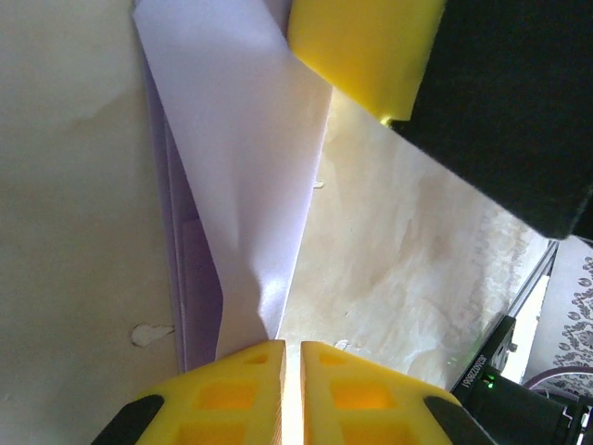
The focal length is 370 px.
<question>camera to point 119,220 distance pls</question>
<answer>Maybe 2.7 in.</answer>
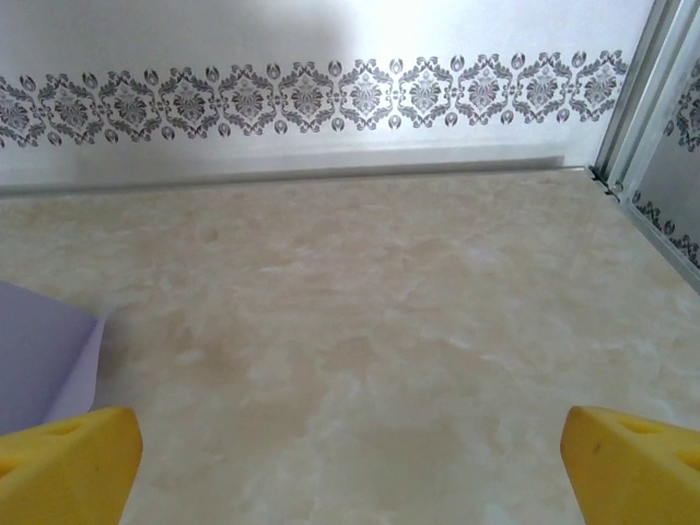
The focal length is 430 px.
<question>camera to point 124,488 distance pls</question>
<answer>Maybe 3.4 in.</answer>
